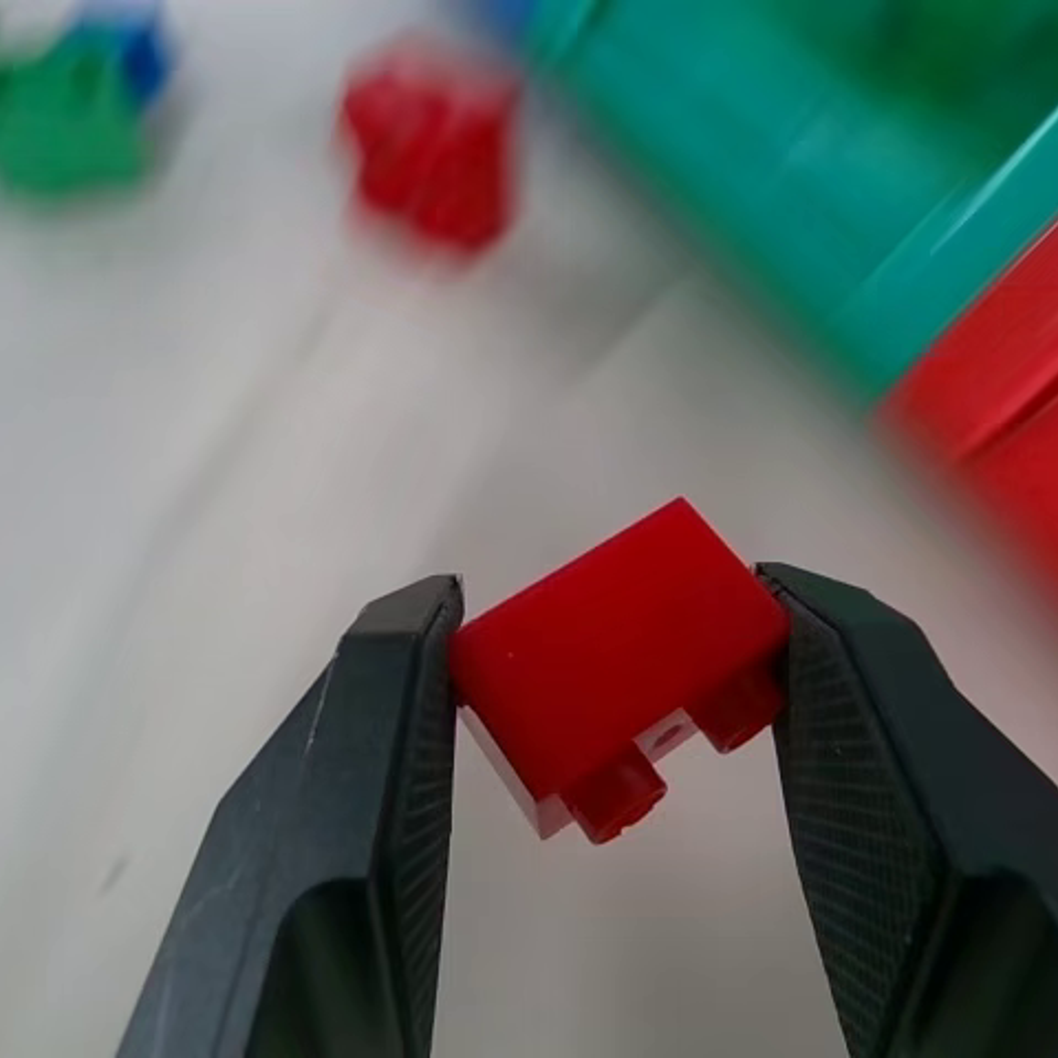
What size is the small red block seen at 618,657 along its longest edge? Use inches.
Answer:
1.3 inches
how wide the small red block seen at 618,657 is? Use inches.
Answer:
0.9 inches
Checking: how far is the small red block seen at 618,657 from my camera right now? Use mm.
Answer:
87 millimetres
